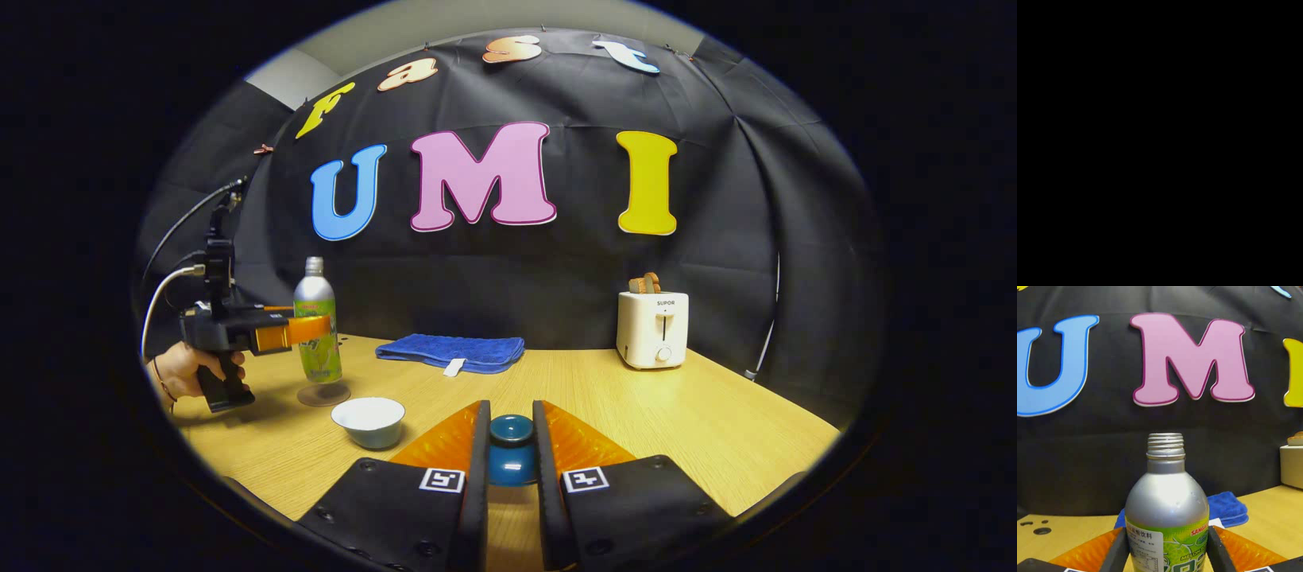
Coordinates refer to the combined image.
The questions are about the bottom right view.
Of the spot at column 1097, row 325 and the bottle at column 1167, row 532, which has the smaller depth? the bottle at column 1167, row 532
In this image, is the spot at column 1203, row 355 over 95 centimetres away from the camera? nope
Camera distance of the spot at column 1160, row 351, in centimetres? 45.5 centimetres
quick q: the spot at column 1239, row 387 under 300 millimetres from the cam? nope
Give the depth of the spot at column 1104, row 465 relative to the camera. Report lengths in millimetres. 444 millimetres
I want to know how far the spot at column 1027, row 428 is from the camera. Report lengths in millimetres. 405 millimetres
